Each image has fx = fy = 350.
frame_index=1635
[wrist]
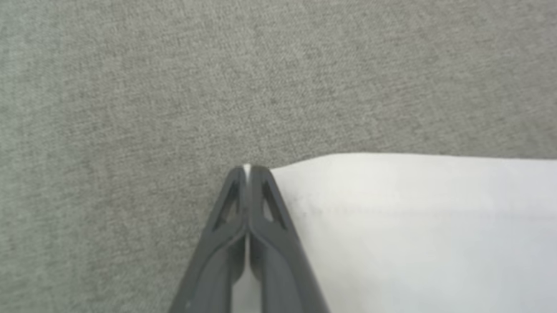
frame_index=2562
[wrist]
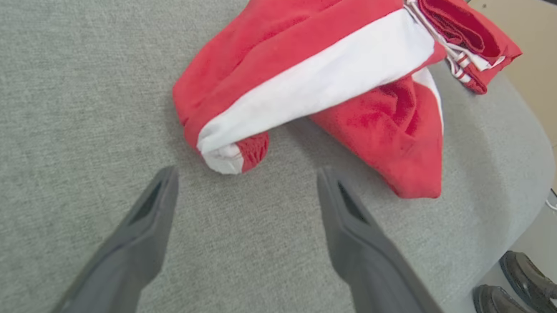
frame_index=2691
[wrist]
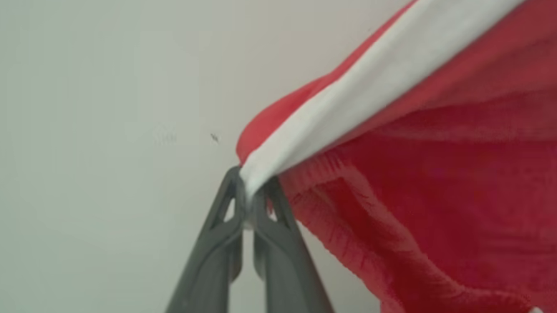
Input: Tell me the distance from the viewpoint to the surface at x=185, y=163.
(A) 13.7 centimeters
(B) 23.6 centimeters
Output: (B) 23.6 centimeters
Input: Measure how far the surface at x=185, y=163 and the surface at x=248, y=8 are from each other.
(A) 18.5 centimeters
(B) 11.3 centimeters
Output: (B) 11.3 centimeters
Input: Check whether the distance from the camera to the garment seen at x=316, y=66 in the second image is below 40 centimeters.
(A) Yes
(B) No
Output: (A) Yes
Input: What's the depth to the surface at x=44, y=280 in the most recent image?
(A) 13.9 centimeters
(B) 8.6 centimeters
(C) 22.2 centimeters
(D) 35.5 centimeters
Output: (C) 22.2 centimeters
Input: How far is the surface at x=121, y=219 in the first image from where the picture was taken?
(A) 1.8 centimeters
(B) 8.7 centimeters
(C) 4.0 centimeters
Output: (B) 8.7 centimeters
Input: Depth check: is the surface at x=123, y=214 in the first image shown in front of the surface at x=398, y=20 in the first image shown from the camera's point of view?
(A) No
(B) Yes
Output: (B) Yes
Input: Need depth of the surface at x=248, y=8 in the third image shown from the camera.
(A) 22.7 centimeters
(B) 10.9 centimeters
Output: (A) 22.7 centimeters
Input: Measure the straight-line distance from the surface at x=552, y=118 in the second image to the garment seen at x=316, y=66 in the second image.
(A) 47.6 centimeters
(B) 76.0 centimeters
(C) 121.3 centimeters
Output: (C) 121.3 centimeters
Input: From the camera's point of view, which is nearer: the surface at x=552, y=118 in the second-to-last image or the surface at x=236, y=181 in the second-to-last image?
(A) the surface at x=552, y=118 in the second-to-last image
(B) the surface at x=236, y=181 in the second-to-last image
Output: (B) the surface at x=236, y=181 in the second-to-last image
